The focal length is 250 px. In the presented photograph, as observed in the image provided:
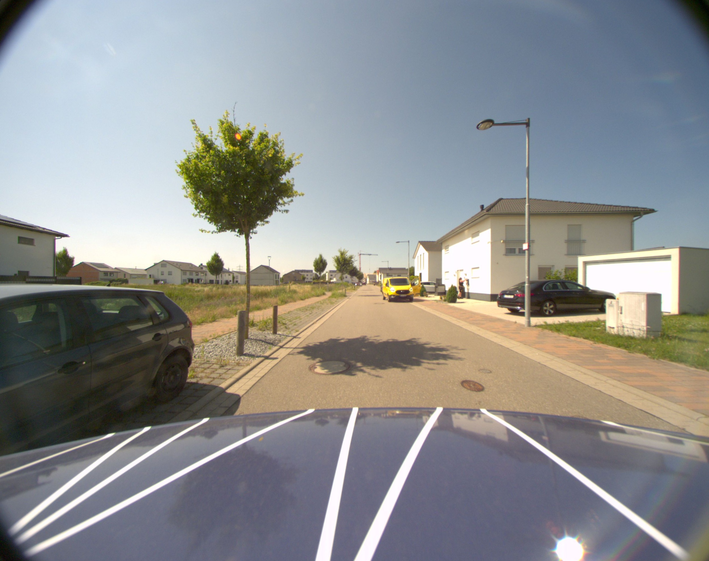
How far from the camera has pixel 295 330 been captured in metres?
8.80

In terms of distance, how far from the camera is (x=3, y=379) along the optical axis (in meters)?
2.08

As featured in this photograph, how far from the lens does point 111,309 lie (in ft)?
8.64

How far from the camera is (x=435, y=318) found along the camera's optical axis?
36.2 feet

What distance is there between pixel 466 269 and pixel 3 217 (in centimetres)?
3946

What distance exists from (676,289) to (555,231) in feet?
25.7

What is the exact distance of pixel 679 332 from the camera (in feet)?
23.8

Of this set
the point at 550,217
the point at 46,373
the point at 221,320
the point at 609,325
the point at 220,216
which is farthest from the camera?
the point at 550,217

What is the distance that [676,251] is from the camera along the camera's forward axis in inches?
366

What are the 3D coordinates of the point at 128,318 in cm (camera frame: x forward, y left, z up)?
(275, 251, -38)

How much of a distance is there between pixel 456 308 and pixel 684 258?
8.62 m

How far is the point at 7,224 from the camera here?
20.1 metres

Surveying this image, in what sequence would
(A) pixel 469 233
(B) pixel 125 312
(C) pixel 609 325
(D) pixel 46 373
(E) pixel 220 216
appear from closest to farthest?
(D) pixel 46 373 → (B) pixel 125 312 → (E) pixel 220 216 → (C) pixel 609 325 → (A) pixel 469 233

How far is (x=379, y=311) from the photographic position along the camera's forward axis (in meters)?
14.3

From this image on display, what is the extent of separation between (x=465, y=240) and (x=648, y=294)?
11.7 metres

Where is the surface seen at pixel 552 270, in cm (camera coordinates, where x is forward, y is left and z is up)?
(1641, -1297, 84)

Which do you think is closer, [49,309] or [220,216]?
[49,309]

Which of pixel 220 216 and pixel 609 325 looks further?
pixel 609 325

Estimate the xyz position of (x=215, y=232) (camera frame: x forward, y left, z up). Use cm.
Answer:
(593, 335, 121)

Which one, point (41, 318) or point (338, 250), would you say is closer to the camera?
point (41, 318)

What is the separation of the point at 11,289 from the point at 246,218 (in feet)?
81.2

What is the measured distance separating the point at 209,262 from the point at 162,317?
122 ft

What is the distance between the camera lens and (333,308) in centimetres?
1619
